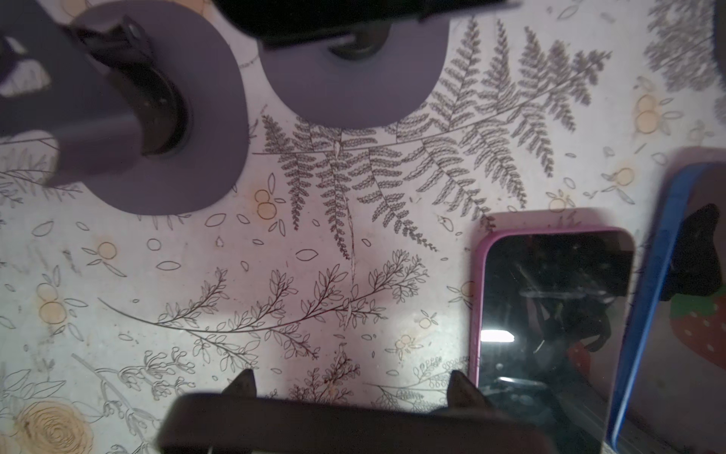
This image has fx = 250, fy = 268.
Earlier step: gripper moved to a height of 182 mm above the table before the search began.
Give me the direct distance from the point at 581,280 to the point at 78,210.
23.6 centimetres
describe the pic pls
A wrist-camera view looks down on a botanical-print surface with a pink-edged phone and a blue-edged object on the right, grey round bases at the top, and a dark gripper at the bottom.
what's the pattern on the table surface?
ferns, leafy sprigs and small orange berries
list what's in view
pink-edged phone, blue-edged object, grey round bases, botanical-print surface, dark gripper
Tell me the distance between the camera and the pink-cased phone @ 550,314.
12.1 centimetres
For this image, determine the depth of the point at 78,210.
11.8 centimetres
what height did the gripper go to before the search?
182 mm
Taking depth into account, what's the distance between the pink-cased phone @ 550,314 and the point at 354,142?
12.0 centimetres
